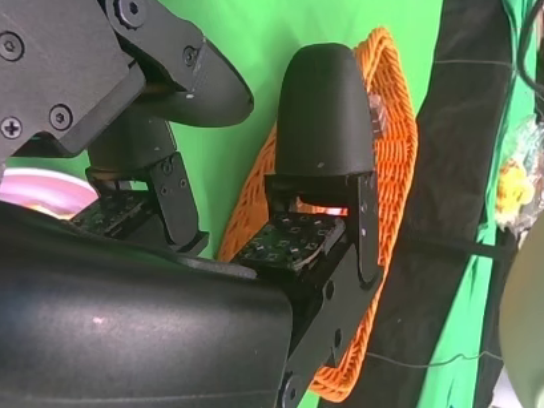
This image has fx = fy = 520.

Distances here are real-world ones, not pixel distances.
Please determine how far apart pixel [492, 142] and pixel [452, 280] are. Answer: around 296 millimetres
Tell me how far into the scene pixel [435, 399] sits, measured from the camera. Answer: around 889 millimetres
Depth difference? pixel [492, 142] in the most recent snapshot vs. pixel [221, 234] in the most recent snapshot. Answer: around 624 millimetres
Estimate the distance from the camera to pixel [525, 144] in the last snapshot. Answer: around 1064 millimetres
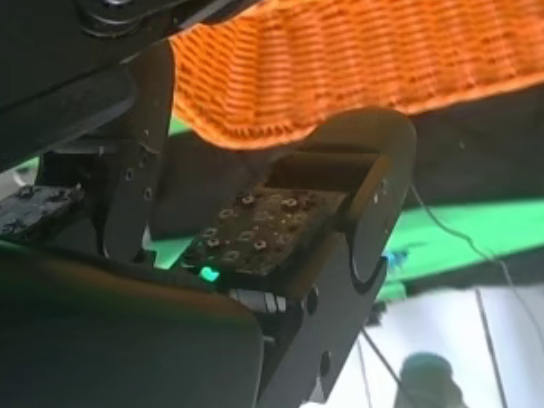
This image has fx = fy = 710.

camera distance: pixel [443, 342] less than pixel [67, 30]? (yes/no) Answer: no
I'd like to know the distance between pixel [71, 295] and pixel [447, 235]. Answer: around 924 millimetres
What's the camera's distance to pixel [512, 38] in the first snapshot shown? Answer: around 1105 millimetres
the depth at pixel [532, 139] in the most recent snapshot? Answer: around 887 millimetres
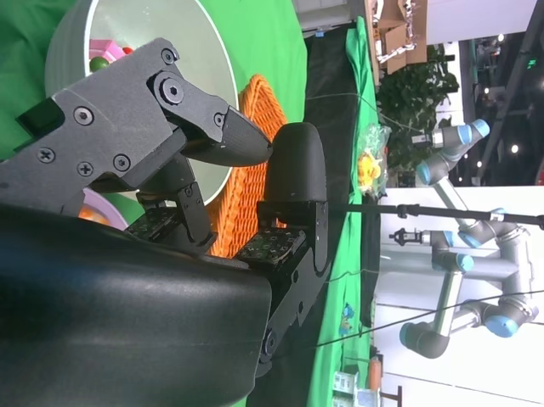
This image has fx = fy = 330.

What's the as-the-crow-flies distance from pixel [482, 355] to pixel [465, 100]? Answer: around 4465 millimetres
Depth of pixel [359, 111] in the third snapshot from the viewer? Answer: around 1152 millimetres
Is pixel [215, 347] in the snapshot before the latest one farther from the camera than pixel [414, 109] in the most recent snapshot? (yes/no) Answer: no
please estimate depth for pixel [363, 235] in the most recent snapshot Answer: around 1231 millimetres
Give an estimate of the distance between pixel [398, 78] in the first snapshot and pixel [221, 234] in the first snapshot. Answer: around 221 millimetres
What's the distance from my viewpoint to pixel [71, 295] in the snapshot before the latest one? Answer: around 62 millimetres
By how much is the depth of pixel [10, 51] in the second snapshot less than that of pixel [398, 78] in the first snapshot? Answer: 397 millimetres
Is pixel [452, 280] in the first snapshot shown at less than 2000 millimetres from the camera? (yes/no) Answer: yes
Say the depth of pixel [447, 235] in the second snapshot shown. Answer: around 950 millimetres
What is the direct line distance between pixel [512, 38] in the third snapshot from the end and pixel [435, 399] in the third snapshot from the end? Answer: around 782 millimetres
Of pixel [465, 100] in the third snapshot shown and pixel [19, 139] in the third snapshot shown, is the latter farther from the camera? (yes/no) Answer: no
